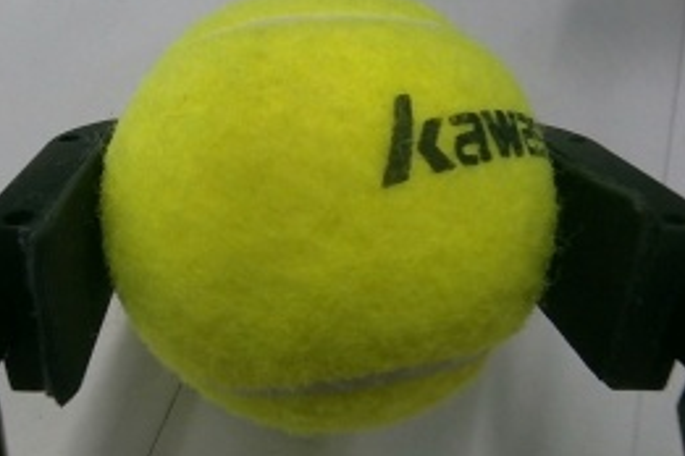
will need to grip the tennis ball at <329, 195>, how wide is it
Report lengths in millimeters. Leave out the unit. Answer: 59
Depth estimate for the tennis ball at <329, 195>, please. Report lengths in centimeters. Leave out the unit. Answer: 6.7
